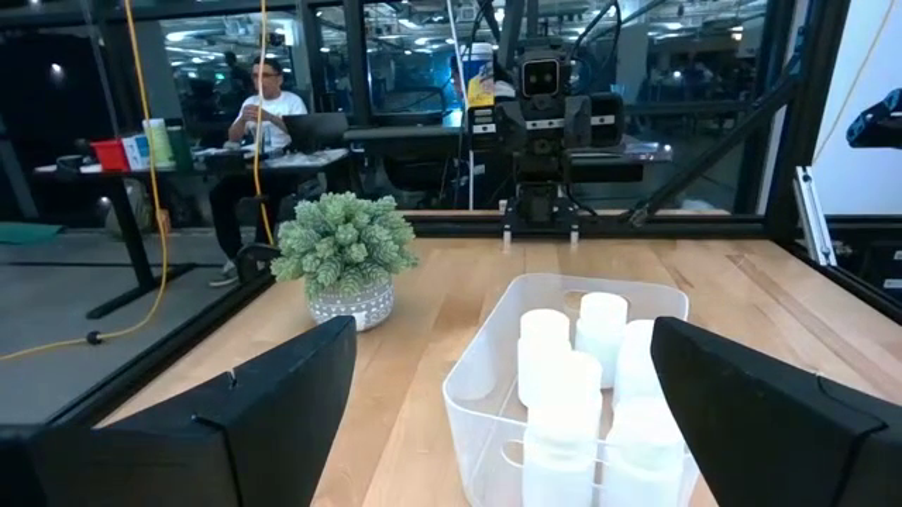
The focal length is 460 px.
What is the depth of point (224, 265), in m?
3.144
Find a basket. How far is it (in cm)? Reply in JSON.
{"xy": [486, 420], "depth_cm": 25.0}
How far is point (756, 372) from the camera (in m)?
0.074
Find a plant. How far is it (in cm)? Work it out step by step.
Location: (346, 237)
Endpoints: (280, 246), (409, 241)
Size in pixels = sqrt((409 - 280)^2 + (246 - 241)^2) = 129 px
Actual size ≈ 12.6 cm
Depth = focal length * actual size / size in pixels = 460 * 12.6 / 129 = 44.9 cm
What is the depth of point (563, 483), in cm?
24.2
